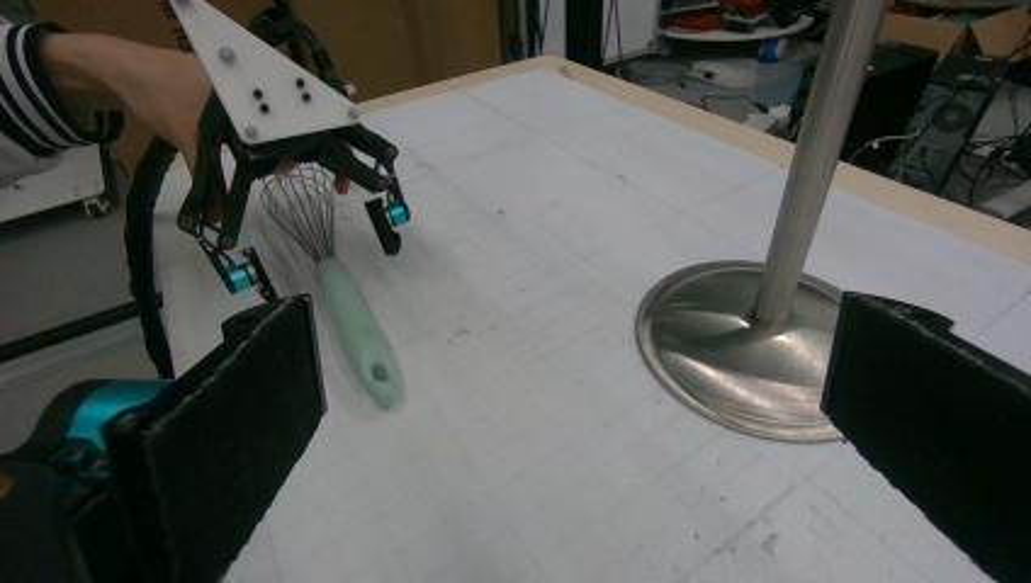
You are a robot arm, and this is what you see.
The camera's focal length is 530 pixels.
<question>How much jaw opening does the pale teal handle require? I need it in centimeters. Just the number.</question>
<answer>2.6</answer>
